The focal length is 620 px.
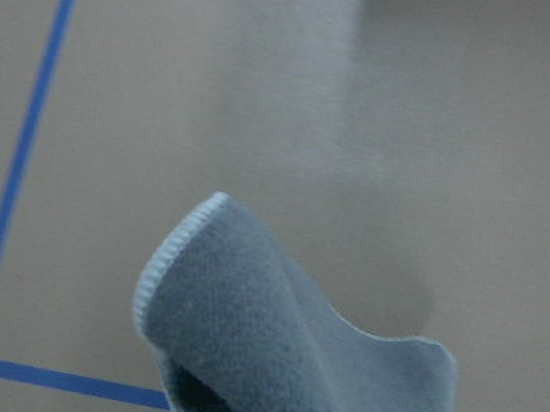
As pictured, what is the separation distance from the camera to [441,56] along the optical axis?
42.5 cm

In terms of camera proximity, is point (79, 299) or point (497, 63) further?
point (497, 63)

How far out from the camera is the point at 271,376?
0.553 feet

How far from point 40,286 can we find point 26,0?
20.5 centimetres

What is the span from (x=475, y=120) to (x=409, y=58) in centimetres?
6.3

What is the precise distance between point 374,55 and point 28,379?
308 mm

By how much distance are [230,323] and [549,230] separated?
0.296 m

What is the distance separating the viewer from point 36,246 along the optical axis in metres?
0.402

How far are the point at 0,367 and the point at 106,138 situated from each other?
0.159m

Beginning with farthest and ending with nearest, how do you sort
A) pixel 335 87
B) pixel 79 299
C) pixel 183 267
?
pixel 335 87 > pixel 79 299 > pixel 183 267

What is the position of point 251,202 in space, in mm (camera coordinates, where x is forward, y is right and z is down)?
(406, -15, -3)

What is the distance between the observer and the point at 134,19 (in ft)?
1.425

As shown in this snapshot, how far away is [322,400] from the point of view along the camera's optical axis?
0.558 feet

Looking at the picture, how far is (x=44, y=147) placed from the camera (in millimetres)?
416

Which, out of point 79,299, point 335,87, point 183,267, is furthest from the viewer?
point 335,87

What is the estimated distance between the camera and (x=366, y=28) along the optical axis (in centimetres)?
43.0

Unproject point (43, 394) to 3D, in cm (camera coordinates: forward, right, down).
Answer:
(38.3, -14.1, 11.5)

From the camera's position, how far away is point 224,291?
0.175 m

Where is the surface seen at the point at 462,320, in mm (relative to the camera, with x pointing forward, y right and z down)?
(388, 118, 72)

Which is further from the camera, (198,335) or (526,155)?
(526,155)

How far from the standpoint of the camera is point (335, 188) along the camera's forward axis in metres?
0.407

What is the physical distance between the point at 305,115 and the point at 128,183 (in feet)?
0.415

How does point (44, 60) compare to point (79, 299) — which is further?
point (44, 60)
